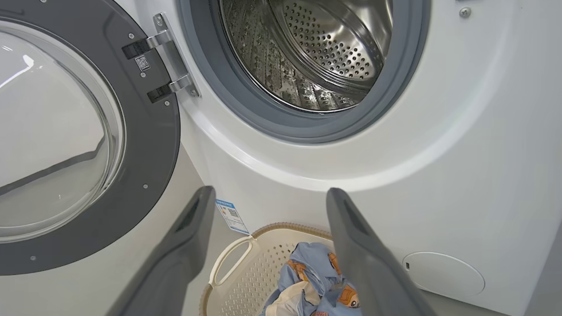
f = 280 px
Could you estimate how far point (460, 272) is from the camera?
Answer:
Roughly 40 centimeters from the viewpoint.
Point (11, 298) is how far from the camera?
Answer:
That's 69 centimeters.
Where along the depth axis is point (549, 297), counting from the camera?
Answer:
It's roughly 43 centimeters from the lens.
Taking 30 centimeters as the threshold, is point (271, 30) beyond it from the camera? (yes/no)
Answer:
yes
